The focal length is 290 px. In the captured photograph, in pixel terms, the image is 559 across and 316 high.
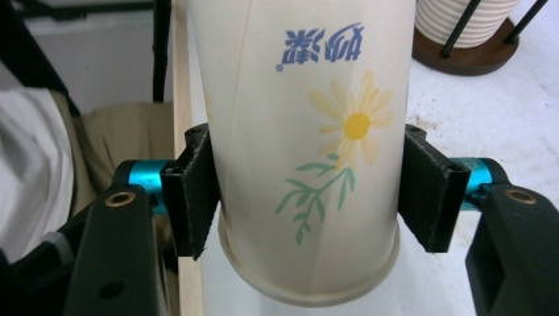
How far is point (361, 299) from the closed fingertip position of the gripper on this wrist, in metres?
0.10

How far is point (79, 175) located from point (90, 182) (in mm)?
14

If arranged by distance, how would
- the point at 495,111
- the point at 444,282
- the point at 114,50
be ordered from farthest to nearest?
the point at 114,50, the point at 495,111, the point at 444,282

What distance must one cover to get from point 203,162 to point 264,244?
31mm

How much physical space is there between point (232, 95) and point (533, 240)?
0.237 feet

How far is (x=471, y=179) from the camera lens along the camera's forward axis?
0.08m

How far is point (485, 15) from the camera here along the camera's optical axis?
0.22 m

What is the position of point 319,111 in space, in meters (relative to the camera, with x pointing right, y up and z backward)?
(0.010, 0.011, -0.070)

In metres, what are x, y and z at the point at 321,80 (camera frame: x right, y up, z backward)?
(0.010, 0.018, -0.068)

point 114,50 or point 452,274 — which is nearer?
point 452,274

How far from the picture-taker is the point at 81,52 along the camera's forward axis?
117.9 centimetres

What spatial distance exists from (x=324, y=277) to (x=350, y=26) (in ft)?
0.23

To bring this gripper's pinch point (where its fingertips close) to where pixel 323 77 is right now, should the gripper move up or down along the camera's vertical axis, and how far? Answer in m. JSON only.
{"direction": "up", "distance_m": 0.026}

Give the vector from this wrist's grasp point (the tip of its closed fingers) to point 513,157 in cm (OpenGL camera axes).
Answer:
(16.3, 0.7, -9.6)

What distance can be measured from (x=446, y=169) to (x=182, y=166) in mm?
70

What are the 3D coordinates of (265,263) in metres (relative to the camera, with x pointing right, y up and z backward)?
(-0.004, -0.034, -0.091)

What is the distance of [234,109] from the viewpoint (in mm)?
75

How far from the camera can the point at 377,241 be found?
9.2 cm

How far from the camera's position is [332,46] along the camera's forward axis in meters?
0.07

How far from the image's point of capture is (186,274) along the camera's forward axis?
0.17m

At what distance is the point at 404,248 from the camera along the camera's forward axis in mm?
177

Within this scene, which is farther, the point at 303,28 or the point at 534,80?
the point at 534,80

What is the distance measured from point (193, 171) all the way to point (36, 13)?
5.254 ft

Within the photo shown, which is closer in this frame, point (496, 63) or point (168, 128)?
point (496, 63)

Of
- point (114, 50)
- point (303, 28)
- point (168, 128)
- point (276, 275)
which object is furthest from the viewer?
point (114, 50)

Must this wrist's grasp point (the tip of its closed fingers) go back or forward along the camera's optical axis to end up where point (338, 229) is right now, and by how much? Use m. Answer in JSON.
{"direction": "back", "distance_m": 0.029}

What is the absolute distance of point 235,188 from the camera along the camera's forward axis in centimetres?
8.5
